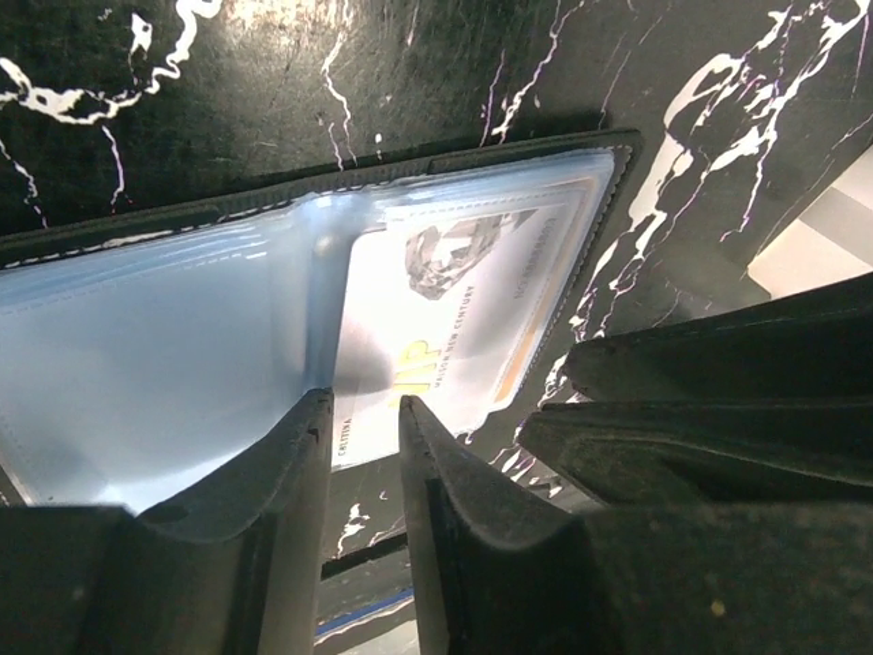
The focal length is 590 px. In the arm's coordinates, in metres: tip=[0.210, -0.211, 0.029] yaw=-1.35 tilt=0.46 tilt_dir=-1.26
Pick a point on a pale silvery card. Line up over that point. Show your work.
Pale silvery card: at (460, 300)
Spot straight below the gripper: (355, 392)
Offset right in the picture ~ 0.027 m
Offset up in the picture ~ 0.023 m
Picture right, in the arm's axes = (cos(yaw), sin(yaw)) = (cos(-1.35), sin(-1.35)) = (0.219, -0.976)
Picture up, in the arm's axes = (-sin(yaw), cos(yaw)) = (0.976, 0.219)
Move = offset right * picture right + offset up * picture up = 0.027 * (0.219, -0.976) + 0.023 * (0.976, 0.219) = (0.028, -0.021) m
Goal = tip + move = (0.210, -0.211) + (0.028, -0.021) = (0.238, -0.232) m
Length of the move = sqrt(0.028**2 + (-0.021)**2) = 0.035 m
Lined up before the move (within 0.02 m)? 0.035 >= 0.02, so no
